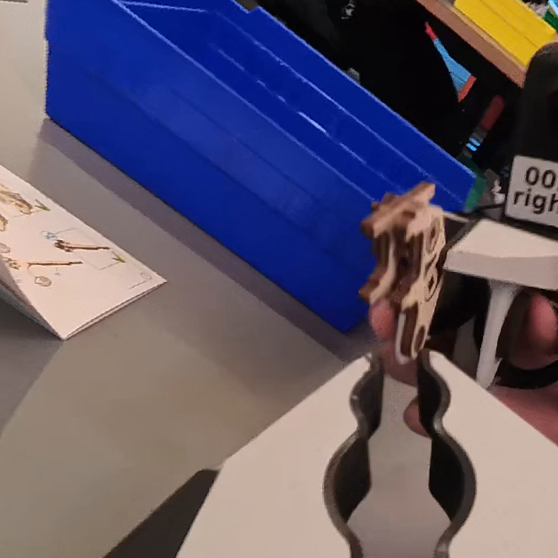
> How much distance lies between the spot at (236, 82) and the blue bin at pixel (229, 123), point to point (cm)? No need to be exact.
22 centimetres.
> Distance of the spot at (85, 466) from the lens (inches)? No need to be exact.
11 inches.
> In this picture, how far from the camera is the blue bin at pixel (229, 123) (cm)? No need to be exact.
41 centimetres.
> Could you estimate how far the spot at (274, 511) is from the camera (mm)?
84 millimetres.
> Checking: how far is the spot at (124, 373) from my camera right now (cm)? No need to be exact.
32 centimetres.
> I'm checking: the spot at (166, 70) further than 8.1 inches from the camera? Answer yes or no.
Yes.
